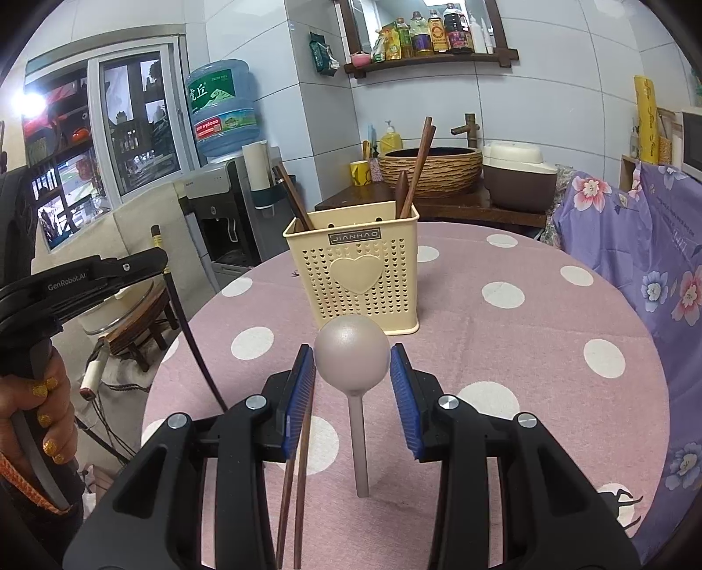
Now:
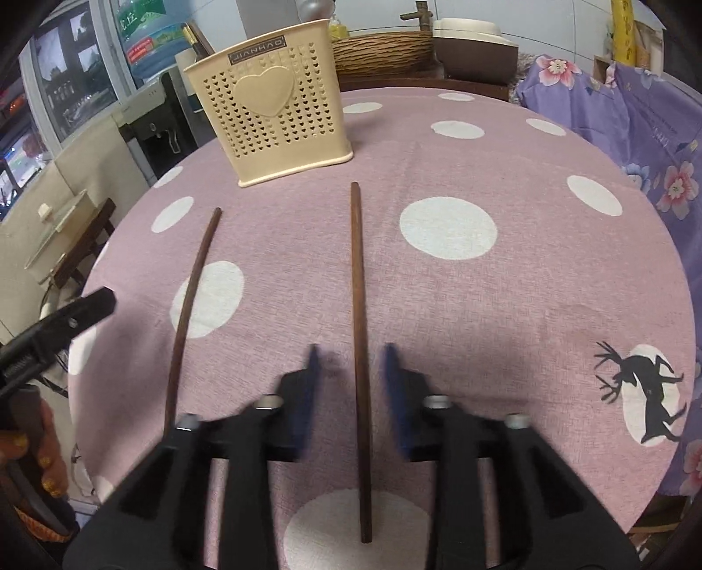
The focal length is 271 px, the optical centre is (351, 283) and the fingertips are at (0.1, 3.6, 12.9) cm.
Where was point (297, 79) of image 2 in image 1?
[385, 268]
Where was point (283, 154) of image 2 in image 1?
[363, 322]
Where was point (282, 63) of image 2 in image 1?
[375, 253]
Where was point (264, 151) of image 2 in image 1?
[347, 317]
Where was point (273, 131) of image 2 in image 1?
[358, 304]
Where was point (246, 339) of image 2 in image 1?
[343, 483]
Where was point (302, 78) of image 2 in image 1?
[390, 267]
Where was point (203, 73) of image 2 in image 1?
[303, 244]
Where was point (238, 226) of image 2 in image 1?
[325, 384]
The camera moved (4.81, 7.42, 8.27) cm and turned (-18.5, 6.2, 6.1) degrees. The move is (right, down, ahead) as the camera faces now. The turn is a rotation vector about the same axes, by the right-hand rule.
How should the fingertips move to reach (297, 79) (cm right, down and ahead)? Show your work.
In image 1: (385, 268)
Lens distortion: too large to triangulate
Depth by eye: about 18.8 cm
Right of the camera: about -4.9 cm
Down from the camera: about -18.3 cm
Offset = (right, down, depth) - fingertips = (-4.9, -18.3, 18.8) - (0.1, 3.6, 12.9) = (-5.0, -21.9, 5.9) cm
Would closing now pinch that exact spot? no
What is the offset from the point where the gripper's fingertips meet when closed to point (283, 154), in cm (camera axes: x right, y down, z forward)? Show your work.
In image 1: (363, 322)
Lens distortion: too large to triangulate
Depth by eye: about 25.1 cm
Right of the camera: about -7.1 cm
Down from the camera: about -13.4 cm
Offset = (right, down, depth) - fingertips = (-7.1, -13.4, 25.1) - (0.1, 3.6, 12.9) = (-7.2, -17.0, 12.2) cm
Would closing now pinch that exact spot? no
